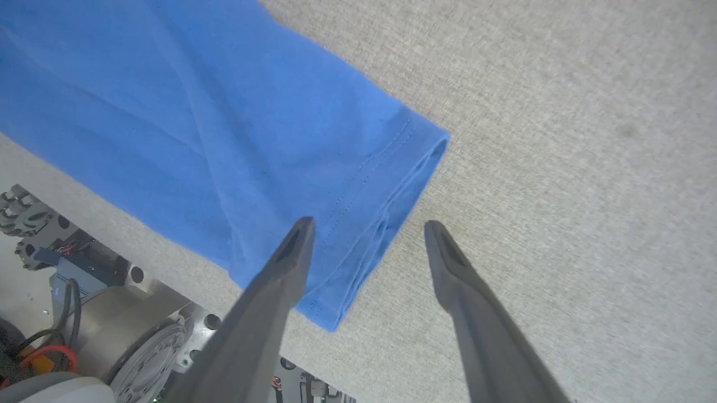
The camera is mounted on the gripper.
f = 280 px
Quick one: depth of the spot at (262, 368) (mm)? Roughly is fine. Reply in plain English. Maybe 63 millimetres.
Tell me how far into the scene the spot at (383, 22) sits, measured from the camera. Answer in mm. Roughly is fine. Reply in plain English. Depth: 122 millimetres.
From this vantage point, how far off is the spot at (178, 193) (mm)? Roughly is fine. Reply in plain English. Approximately 154 millimetres.
Identify the one closer to the camera: the spot at (600, 243) or the spot at (449, 265). Reply in plain English. Should be the spot at (449, 265).
How far is the spot at (357, 322) from where the picture was taken (mm)? Roughly is fine. Reply in plain English. The camera is 153 millimetres from the spot at (357, 322).
What's the z-distance of the spot at (313, 43) from the camera (mm)? Roughly is fine. Reply in plain English. About 121 millimetres from the camera.
